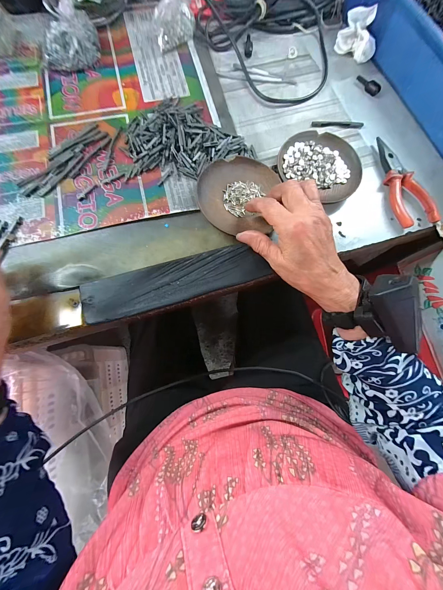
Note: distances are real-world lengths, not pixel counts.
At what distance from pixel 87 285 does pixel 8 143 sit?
0.246 meters

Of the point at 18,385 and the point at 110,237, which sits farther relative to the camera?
the point at 18,385

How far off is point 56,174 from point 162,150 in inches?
5.55

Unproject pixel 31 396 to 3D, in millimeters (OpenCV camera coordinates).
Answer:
(-306, 164, 363)

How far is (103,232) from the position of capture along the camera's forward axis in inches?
11.09

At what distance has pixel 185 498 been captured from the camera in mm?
199

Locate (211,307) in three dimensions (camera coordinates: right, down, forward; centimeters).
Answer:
(-4.1, 5.1, 92.5)

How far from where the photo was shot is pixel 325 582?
0.129 metres

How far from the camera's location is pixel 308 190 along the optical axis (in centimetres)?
23.7

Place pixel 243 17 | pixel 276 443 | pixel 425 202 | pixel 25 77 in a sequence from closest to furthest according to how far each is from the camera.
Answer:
pixel 276 443
pixel 425 202
pixel 25 77
pixel 243 17

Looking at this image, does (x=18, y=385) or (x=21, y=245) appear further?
(x=18, y=385)

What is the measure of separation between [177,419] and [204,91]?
49.4 centimetres

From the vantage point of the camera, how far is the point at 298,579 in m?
0.126

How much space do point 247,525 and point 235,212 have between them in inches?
11.78

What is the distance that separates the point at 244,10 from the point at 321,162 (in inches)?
12.46

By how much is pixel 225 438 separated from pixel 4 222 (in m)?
0.371

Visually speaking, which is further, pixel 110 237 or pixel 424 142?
pixel 424 142

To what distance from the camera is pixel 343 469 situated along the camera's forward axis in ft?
0.618

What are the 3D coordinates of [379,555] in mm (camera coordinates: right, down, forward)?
(89, 147, 127)

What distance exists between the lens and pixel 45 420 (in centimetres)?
39.4

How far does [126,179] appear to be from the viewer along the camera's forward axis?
0.300 meters

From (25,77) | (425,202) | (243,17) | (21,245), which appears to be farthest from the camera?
(243,17)

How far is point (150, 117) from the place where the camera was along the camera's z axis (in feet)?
1.052
